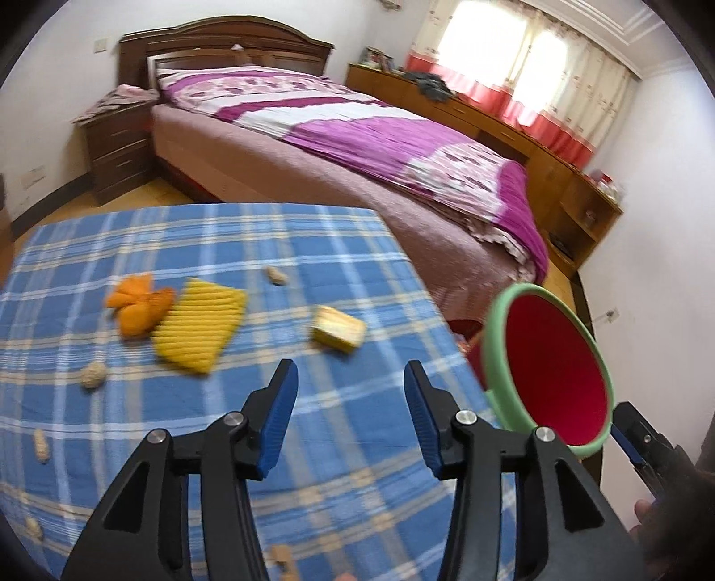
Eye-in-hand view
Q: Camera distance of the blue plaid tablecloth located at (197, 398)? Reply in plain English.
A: About 16.6 centimetres.
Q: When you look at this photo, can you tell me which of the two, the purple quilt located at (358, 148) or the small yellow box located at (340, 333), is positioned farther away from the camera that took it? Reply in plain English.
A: That would be the purple quilt.
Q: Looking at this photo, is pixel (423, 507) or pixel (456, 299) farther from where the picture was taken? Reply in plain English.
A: It's pixel (456, 299).
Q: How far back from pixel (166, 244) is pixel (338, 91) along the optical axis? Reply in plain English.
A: About 152.4 centimetres.
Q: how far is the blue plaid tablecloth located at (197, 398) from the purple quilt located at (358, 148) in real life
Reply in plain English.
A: Close to 79.2 centimetres.
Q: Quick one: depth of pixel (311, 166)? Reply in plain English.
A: Approximately 73.5 centimetres.
